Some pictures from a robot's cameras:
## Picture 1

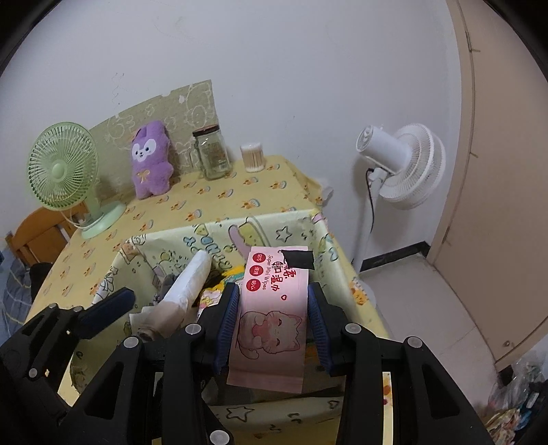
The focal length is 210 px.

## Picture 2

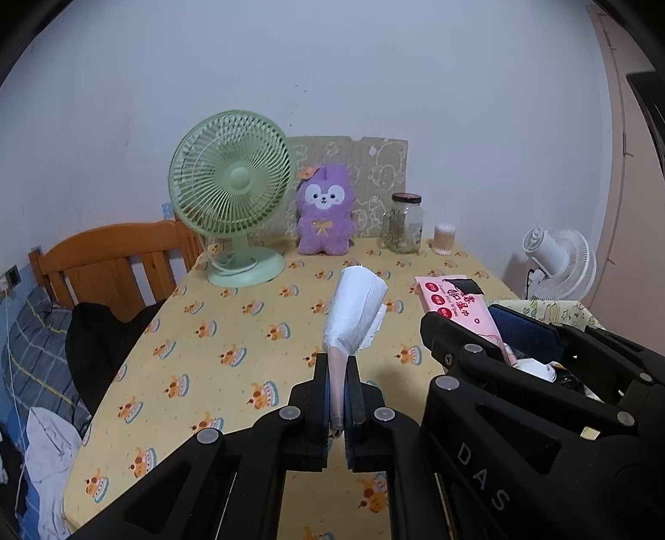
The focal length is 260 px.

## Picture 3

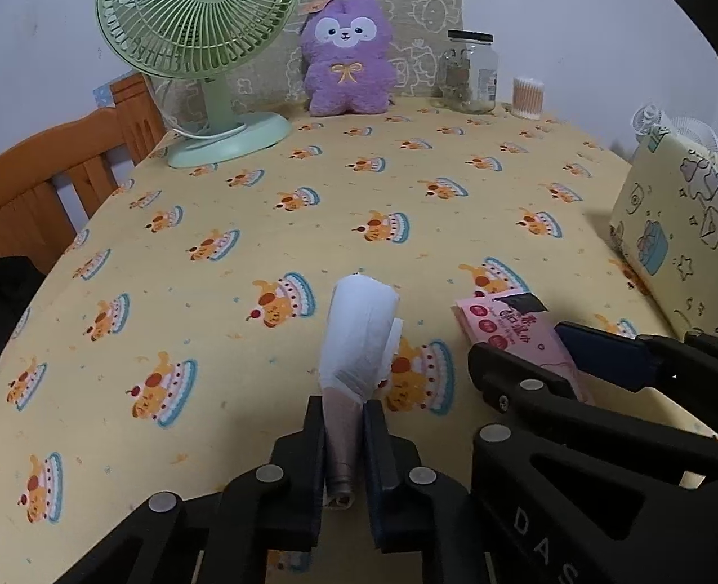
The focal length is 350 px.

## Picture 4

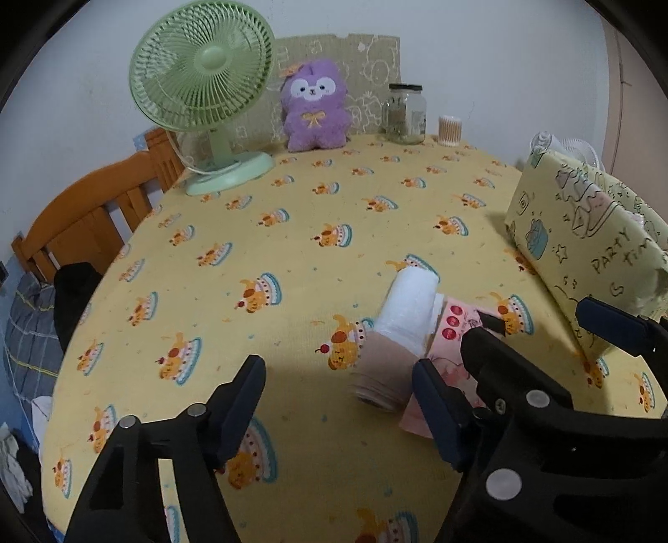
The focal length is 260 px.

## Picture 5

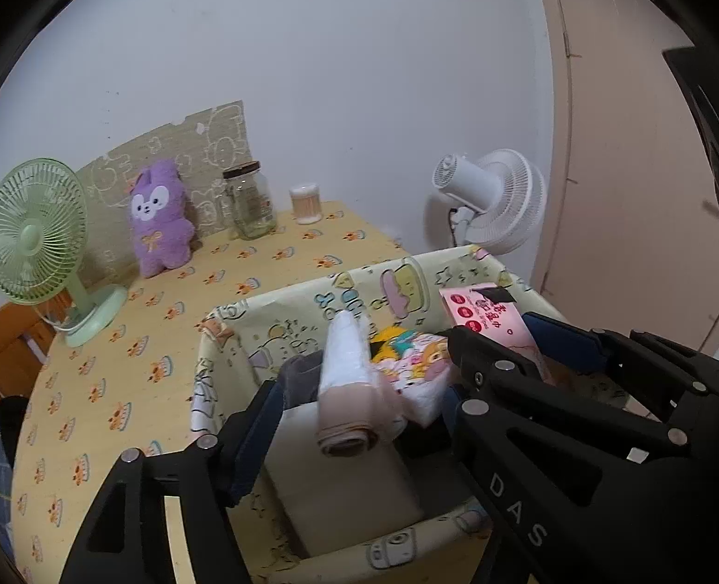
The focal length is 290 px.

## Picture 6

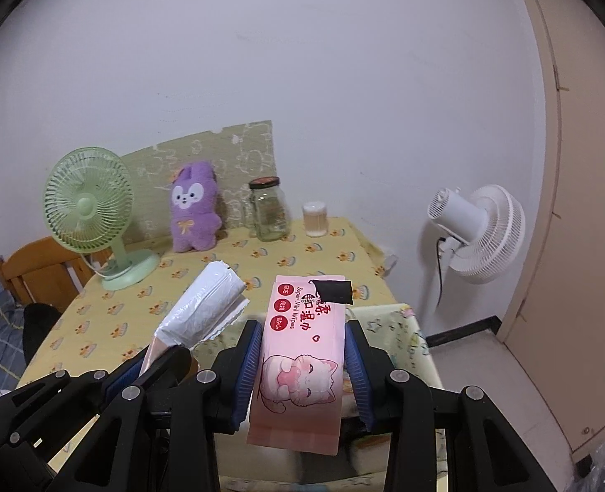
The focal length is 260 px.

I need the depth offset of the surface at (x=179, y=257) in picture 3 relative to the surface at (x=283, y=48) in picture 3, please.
approx. -261 millimetres
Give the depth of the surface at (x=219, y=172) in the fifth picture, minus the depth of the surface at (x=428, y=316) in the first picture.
-294 millimetres
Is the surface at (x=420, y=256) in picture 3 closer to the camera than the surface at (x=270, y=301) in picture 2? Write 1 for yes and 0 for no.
1
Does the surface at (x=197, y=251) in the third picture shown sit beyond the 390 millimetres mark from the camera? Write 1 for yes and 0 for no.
0
